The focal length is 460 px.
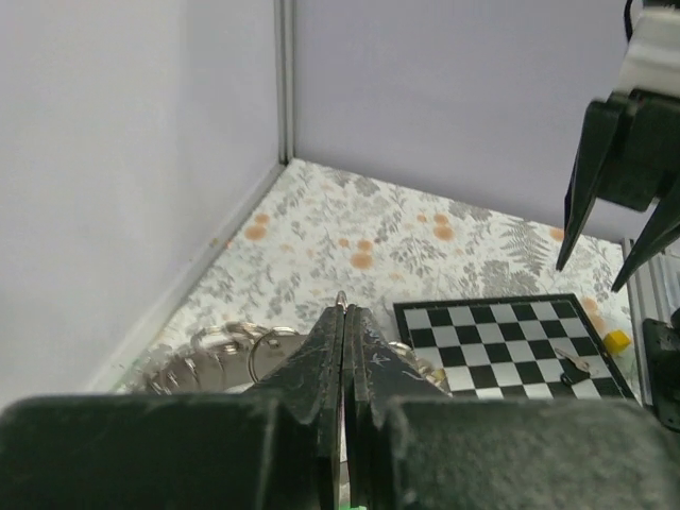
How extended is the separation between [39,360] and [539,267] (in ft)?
2.539

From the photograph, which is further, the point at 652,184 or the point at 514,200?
the point at 514,200

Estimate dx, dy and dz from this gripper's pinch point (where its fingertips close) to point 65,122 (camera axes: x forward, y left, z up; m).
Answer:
(0.317, 0.278, 0.153)

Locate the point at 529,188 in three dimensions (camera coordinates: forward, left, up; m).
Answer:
(0.906, -0.383, 0.134)

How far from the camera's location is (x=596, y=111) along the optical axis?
0.299m

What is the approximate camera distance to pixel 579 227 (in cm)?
33.0

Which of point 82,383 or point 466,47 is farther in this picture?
point 466,47

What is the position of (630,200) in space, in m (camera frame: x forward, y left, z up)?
(0.345, -0.226, 0.043)

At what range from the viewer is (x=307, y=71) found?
90.1 cm

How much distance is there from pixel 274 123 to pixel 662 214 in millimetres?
784

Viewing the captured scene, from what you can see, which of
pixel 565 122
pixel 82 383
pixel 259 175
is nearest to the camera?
pixel 82 383

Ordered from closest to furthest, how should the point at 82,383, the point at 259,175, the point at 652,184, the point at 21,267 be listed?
the point at 652,184
the point at 21,267
the point at 82,383
the point at 259,175

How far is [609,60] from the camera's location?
713mm

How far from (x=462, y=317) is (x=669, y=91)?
1.559ft

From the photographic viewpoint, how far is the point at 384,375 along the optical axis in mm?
87

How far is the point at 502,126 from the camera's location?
843mm

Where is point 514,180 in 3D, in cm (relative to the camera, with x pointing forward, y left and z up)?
(90.5, -35.2, 15.1)

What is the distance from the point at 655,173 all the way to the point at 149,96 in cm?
54.4

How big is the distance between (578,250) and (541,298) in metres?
0.190

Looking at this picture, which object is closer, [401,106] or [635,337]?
[635,337]

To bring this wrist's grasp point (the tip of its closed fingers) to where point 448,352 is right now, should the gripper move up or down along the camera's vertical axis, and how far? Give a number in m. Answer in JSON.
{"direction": "down", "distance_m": 0.122}

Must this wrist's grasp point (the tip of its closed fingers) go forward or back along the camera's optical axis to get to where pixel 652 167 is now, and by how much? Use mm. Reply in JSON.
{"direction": "forward", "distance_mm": 164}

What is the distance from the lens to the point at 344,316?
0.425ft

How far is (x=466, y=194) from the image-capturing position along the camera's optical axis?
0.963 m

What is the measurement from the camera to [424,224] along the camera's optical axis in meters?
0.892

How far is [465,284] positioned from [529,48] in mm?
406

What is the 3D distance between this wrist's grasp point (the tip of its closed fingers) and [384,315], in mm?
591
